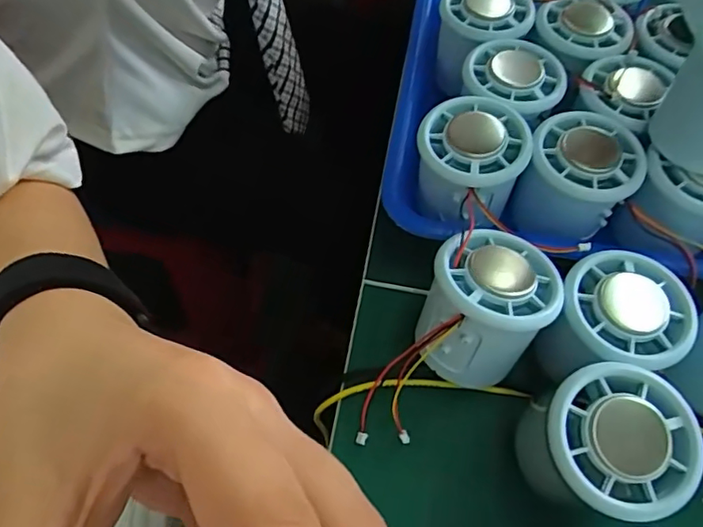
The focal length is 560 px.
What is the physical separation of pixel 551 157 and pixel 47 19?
0.362 meters

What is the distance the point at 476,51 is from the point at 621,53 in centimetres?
8.2

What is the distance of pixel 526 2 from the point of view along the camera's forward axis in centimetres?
33.9

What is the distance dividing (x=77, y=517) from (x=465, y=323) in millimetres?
159

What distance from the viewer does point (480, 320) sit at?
0.764 feet

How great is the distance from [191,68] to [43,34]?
12.5 cm

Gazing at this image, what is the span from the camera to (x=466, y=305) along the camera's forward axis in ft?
0.770

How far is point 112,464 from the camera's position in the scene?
12.7cm

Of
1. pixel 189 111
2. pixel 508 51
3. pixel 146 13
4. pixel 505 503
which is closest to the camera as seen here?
pixel 505 503

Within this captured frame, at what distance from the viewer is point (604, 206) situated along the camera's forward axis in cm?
28.3

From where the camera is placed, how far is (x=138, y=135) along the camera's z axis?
502 millimetres

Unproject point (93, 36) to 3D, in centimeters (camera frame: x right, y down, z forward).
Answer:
(-19.2, -17.0, 42.1)

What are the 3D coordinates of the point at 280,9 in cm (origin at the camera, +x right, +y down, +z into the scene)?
(-6.5, -23.3, 51.8)

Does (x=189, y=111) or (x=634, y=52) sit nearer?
(x=634, y=52)

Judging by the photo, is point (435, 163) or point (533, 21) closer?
point (435, 163)

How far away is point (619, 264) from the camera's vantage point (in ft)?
0.849

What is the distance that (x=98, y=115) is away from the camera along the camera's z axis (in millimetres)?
490

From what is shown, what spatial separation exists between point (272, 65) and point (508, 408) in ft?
1.332

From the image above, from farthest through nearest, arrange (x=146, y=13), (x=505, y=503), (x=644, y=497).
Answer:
(x=146, y=13) → (x=505, y=503) → (x=644, y=497)

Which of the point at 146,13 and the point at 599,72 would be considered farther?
the point at 146,13

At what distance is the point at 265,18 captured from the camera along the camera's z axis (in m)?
0.514

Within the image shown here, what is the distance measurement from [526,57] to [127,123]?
1.127 ft

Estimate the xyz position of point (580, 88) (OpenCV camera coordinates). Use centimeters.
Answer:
(12.5, -9.6, 30.8)
